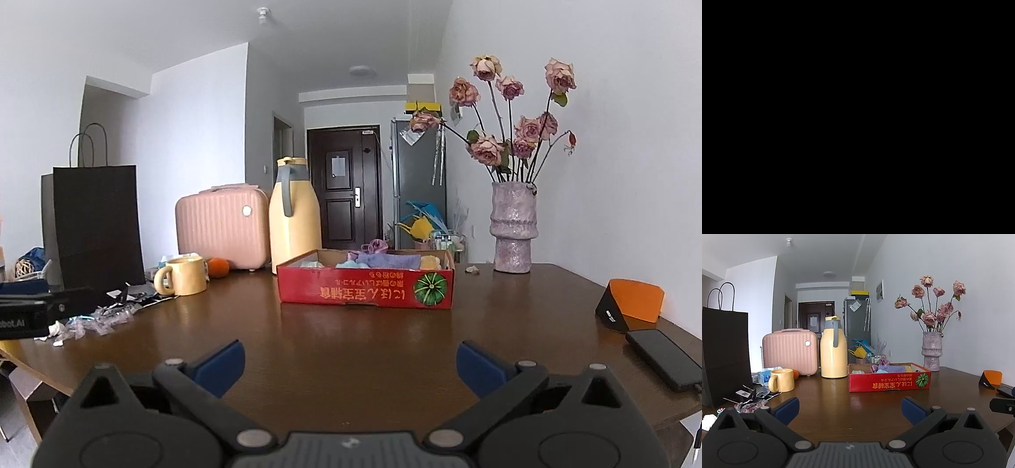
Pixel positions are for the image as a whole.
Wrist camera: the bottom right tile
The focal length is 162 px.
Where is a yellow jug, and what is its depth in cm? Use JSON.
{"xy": [834, 356], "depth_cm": 78.4}
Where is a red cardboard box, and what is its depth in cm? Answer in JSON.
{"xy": [890, 384], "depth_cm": 58.1}
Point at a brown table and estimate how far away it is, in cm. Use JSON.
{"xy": [852, 410], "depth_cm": 43.8}
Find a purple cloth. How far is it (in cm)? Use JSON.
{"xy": [891, 368], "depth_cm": 69.5}
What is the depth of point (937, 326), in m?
0.84
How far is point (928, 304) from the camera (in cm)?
122.4
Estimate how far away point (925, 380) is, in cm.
58.1
